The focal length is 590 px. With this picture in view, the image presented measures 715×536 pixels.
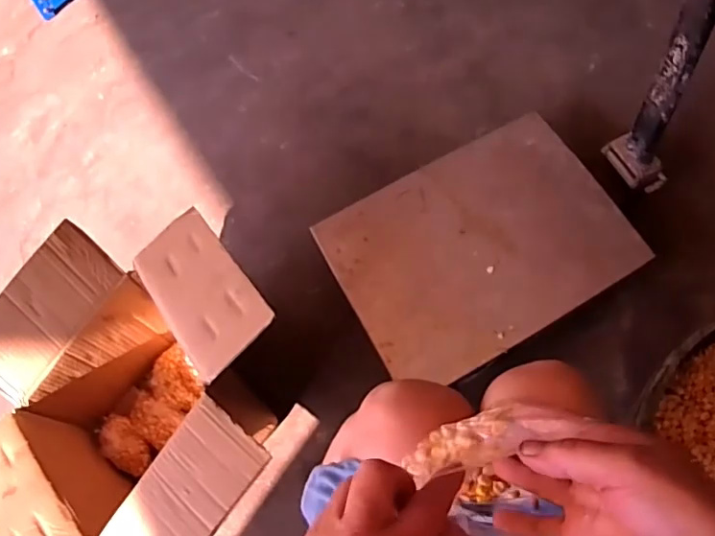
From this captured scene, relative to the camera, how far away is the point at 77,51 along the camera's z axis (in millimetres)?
1411

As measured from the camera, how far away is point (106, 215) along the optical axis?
44.56 inches

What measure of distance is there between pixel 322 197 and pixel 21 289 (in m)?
0.550

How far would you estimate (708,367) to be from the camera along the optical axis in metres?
0.543

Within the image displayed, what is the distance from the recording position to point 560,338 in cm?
87.9

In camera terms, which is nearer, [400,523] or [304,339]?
[400,523]

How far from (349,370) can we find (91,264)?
1.409 ft

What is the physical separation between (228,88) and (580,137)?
72.9 cm

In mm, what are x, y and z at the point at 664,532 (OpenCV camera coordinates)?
(133, 121, 220)

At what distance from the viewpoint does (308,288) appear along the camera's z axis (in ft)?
3.247

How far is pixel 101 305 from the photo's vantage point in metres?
0.778

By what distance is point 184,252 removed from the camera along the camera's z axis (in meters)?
0.774

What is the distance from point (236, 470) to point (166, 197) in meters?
0.645

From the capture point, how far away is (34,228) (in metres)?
1.179

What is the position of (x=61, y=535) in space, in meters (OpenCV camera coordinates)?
(-0.395, 0.344, 0.644)

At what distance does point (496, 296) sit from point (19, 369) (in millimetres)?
681

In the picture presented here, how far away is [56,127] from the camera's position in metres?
1.275

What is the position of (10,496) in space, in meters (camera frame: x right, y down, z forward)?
(-0.479, 0.306, 0.660)

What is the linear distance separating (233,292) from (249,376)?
11.80 inches
